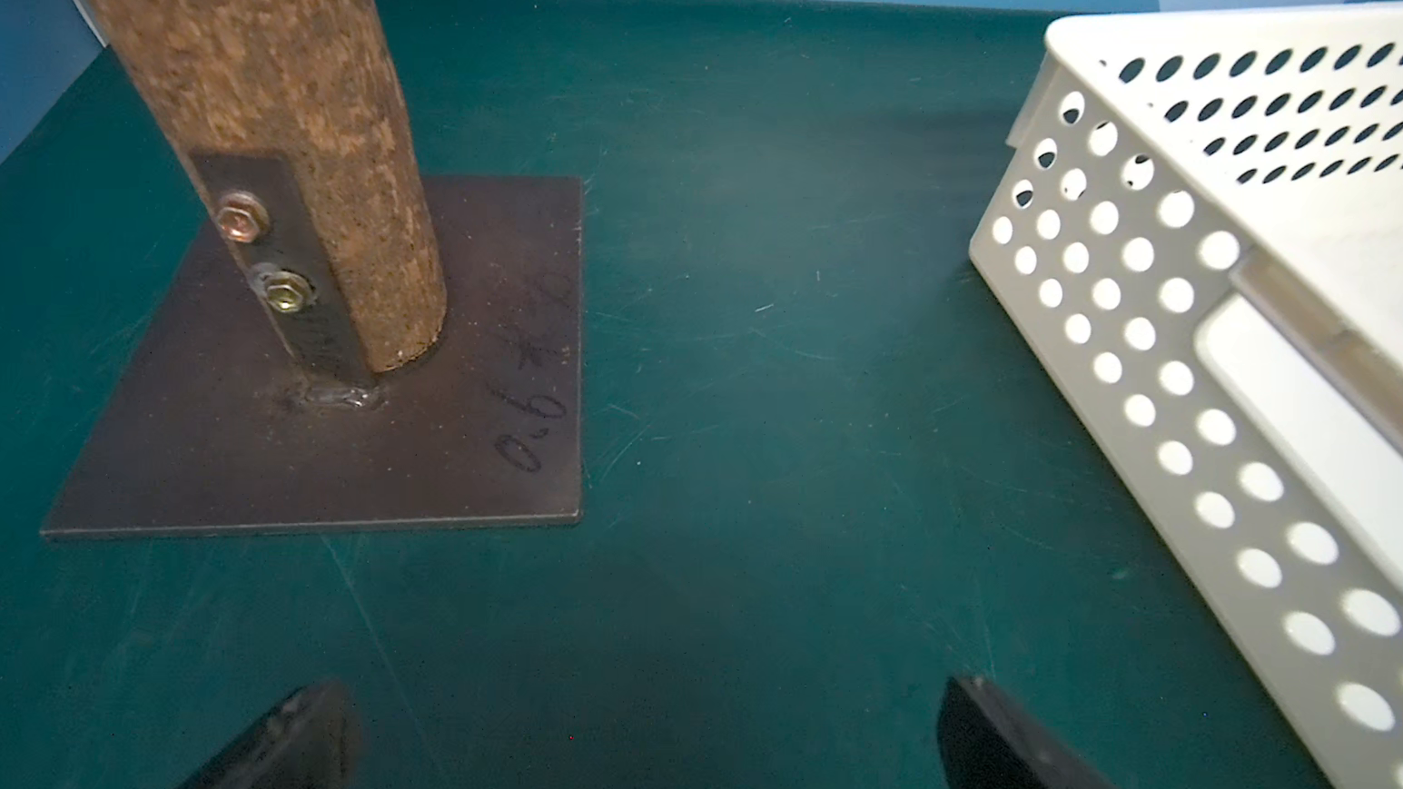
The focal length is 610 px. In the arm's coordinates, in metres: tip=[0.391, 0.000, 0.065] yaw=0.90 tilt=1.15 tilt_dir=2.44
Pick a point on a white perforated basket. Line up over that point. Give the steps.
White perforated basket: at (1251, 246)
Spot straight below the gripper: (639, 745)
Error right in the picture ~ 0.127 m
Error up in the picture ~ 0.074 m
Picture right, in the arm's axes = (cos(yaw), sin(yaw)) = (cos(0.90), sin(0.90)) = (0.622, 0.783)
Picture up, in the arm's axes = (-sin(yaw), cos(yaw)) = (-0.783, 0.622)
Move = error right * picture right + error up * picture up = 0.127 * (0.622, 0.783) + 0.074 * (-0.783, 0.622) = (0.021, 0.145) m
New position = tip + move = (0.391, 0.000) + (0.021, 0.145) = (0.412, 0.145) m
Length of the move = sqrt(0.021**2 + 0.145**2) = 0.147 m
Already lined up (within 0.02 m)? 0.147 >= 0.02, so no
